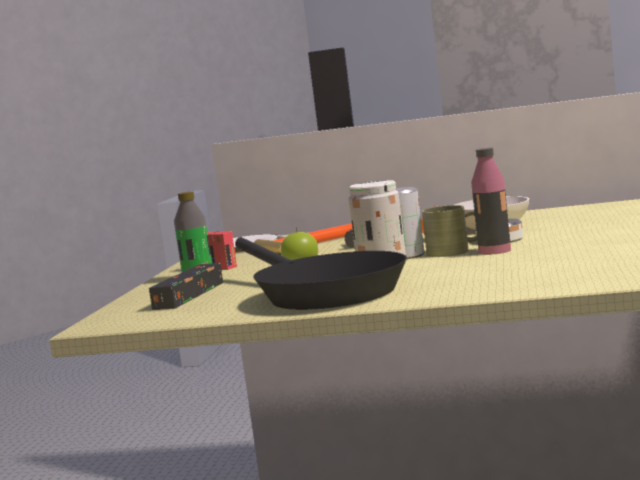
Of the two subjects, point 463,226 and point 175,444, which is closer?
point 463,226

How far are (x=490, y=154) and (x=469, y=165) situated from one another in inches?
25.01

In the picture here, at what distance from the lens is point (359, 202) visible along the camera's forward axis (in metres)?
1.684

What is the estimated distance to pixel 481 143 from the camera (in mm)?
2312

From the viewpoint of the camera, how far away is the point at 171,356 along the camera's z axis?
428.7 cm

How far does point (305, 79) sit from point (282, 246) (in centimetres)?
454.9

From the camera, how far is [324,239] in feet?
6.839

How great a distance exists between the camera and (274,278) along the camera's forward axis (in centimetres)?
159.6

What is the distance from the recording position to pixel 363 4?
19.150ft

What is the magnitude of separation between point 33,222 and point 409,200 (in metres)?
3.685

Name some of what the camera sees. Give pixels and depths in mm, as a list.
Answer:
- bottle [490,205]: 1691 mm
- jar [376,217]: 1678 mm

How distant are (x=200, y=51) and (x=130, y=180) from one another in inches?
34.64

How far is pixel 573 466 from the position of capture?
2.402 m

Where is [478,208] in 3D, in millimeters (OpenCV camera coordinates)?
(271, -54, 1704)

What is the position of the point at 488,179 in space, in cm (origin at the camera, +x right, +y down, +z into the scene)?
(28.6, -10.3, 168.6)

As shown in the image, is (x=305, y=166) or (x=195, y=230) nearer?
(x=195, y=230)

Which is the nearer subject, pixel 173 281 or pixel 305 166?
pixel 173 281

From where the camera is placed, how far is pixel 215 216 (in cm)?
581.1
